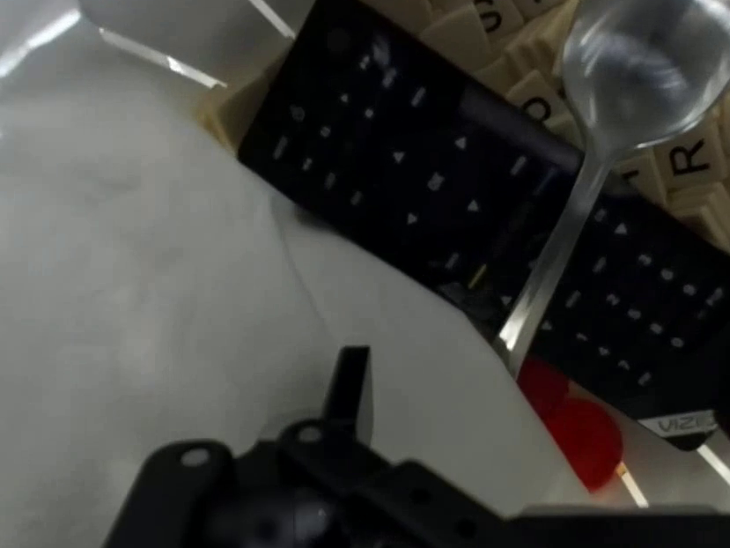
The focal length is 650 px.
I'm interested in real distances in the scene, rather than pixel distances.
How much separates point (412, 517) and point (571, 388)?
127 mm

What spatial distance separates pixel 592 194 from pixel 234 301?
10.4 cm

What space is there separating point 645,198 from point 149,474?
13.6 cm

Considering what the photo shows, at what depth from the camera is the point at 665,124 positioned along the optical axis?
0.496 ft

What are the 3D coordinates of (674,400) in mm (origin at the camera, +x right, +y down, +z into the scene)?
(91, 37, 181)

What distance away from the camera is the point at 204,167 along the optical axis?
198mm

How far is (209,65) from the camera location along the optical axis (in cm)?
20.3

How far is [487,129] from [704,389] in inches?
3.84

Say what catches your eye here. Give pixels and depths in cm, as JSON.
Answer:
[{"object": "black remote", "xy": [423, 168], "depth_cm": 17.6}]

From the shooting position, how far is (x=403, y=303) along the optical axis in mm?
191

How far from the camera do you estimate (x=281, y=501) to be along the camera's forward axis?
0.113 metres

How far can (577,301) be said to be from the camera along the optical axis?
178 millimetres

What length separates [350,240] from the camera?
7.56 inches

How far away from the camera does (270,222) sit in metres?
0.194

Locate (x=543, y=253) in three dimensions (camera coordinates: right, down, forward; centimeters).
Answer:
(5.0, -0.6, 17.7)
